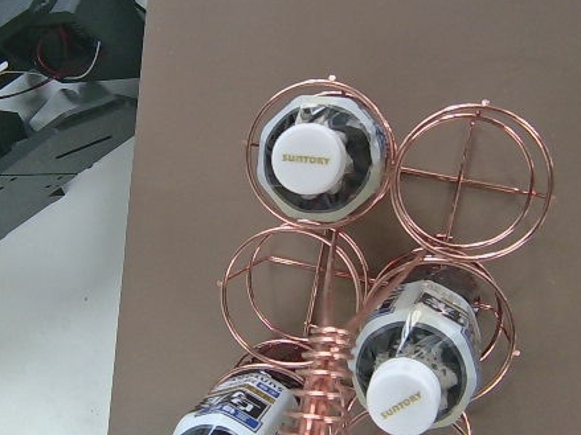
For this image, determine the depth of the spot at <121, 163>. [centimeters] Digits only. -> 61.2
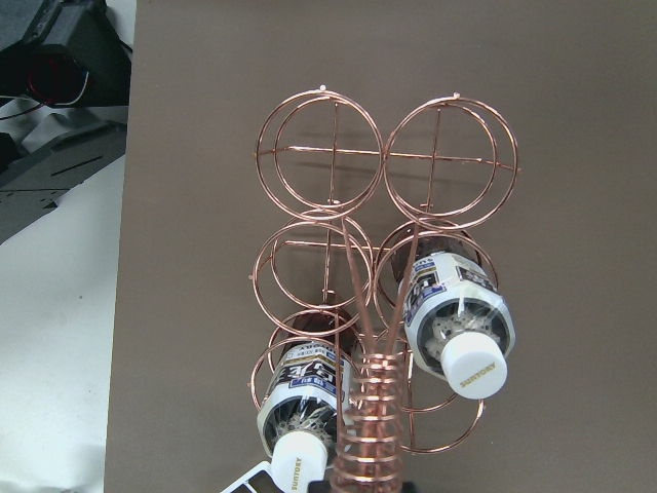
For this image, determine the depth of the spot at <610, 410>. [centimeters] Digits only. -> 48.2
